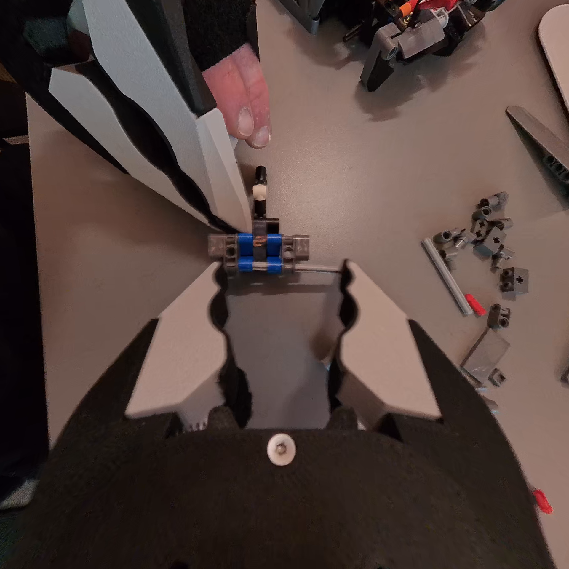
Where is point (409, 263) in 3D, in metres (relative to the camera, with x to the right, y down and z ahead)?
(0.084, -0.014, 0.161)

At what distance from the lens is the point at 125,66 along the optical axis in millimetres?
85

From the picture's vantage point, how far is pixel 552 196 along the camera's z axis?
17.2 cm

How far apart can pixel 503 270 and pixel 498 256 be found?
1.0cm

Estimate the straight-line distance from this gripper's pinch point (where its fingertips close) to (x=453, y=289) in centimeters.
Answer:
11.1

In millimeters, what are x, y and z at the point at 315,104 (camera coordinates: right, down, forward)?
(22, -132, 175)

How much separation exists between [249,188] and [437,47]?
155mm

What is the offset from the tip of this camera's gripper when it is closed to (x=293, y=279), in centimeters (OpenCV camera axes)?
(0.5, 1.1, 0.4)

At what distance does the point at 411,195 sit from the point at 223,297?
0.491 ft

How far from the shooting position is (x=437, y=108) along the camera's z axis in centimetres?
17.9

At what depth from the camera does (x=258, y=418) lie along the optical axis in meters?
0.143

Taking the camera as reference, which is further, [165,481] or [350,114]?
[350,114]

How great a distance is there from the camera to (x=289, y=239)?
0.136 meters

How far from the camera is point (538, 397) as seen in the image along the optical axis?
15.1 centimetres

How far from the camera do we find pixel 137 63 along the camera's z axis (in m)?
0.083

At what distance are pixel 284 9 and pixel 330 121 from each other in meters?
0.100

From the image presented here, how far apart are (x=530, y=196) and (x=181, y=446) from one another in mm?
252

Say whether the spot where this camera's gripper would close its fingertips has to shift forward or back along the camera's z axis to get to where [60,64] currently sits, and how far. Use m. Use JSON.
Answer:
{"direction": "back", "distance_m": 0.055}

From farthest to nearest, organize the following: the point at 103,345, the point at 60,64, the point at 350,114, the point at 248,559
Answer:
the point at 350,114
the point at 103,345
the point at 60,64
the point at 248,559

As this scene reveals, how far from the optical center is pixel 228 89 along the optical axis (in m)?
0.106

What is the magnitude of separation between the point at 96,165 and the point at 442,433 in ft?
0.739

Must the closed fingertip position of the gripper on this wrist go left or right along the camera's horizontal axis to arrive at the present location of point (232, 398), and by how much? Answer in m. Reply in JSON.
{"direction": "left", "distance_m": 0.029}

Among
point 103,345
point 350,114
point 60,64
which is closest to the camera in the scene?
point 60,64

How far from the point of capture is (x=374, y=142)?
6.80 inches

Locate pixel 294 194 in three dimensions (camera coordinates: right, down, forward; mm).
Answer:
(7, -62, 164)

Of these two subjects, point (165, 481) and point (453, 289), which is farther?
point (453, 289)

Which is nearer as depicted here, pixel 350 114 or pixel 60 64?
pixel 60 64
